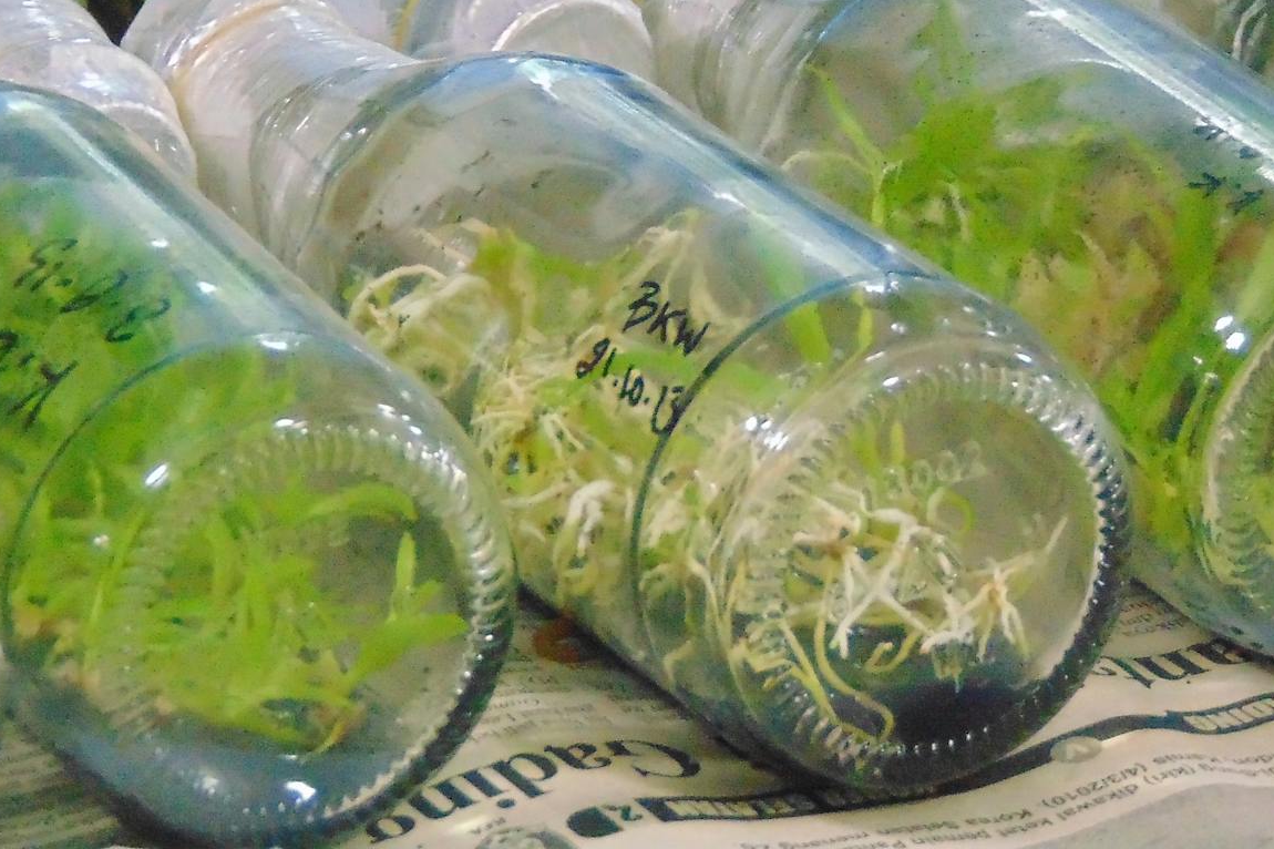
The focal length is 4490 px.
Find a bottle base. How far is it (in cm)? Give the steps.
Location: (921, 573)
Edge pixels: (789, 765), (1057, 381)
Span in the image = √((1057 - 789)² + (765 - 381)²) = 468 px
True span ≈ 8.0 cm
Distance = focal length · true span / span in the image = 4490 · 8.0 / 468 = 76.8 cm
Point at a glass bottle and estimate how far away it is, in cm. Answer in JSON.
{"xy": [678, 386], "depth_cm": 77.1}
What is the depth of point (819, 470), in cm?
75.5
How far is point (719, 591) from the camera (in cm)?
75.7
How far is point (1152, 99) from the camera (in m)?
0.833
